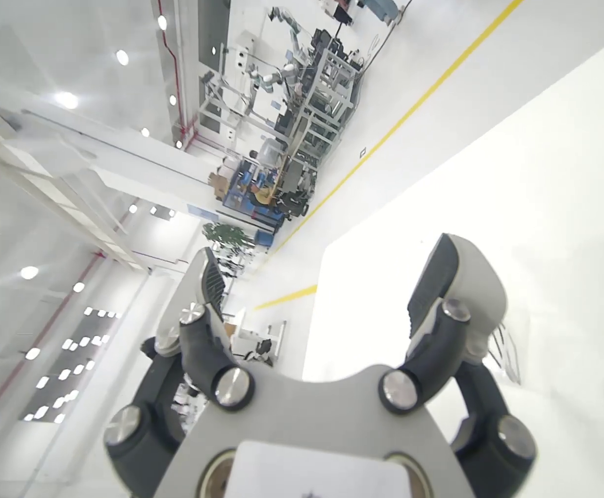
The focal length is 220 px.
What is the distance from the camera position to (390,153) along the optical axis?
2060 mm

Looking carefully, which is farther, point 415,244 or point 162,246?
point 162,246

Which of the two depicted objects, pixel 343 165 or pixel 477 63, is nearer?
pixel 477 63

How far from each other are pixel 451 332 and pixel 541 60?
1.83 metres

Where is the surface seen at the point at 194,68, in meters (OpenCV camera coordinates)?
(-2.769, -4.694, 5.568)

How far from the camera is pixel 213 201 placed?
17.294ft

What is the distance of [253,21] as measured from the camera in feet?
15.12

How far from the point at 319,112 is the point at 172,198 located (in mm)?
3719

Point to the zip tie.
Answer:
(505, 351)

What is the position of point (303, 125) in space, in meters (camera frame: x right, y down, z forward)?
(0.044, -2.282, 3.859)

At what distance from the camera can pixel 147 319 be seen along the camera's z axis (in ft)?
20.42

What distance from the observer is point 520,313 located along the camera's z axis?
0.28m

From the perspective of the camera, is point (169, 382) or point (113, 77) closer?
point (169, 382)

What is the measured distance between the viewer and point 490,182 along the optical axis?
0.36m

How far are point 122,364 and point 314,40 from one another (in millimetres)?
8308

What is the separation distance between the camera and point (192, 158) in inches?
201.30

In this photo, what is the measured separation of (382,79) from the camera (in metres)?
2.86

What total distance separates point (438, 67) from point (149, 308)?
25.097 ft
